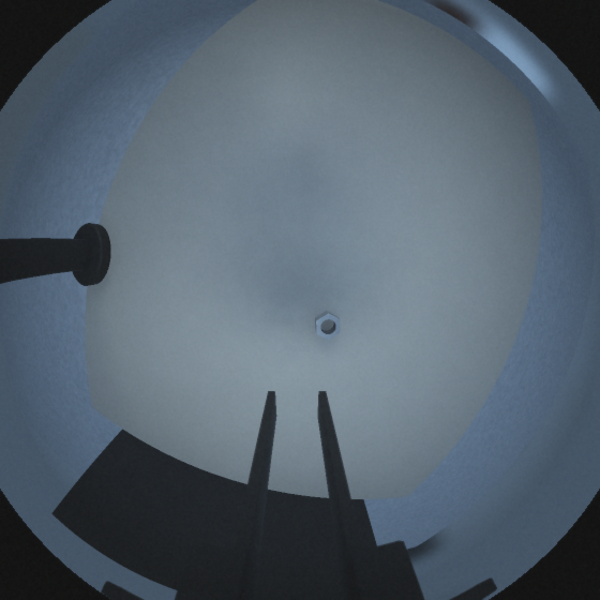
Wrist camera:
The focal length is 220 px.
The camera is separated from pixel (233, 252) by 0.227 metres.
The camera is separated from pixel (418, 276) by 0.237 metres.
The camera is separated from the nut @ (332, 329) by 0.239 metres.
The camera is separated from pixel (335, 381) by 0.256 metres.
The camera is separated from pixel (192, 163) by 0.206 metres.
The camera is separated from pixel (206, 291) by 0.233 metres.
